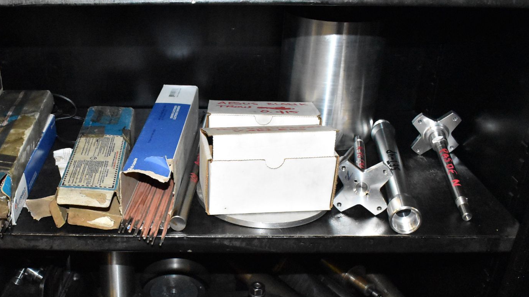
How long does the box lid at 272,143 measure from end to end?
5.9in.
How long does the white cardboard box at 268,168 measure from end to end?
6.5in.
width of the large metal cylinder at 334,72?
5.9in.
I'd like the distance from the camera to the white cardboard box at 268,168.
37.6in.
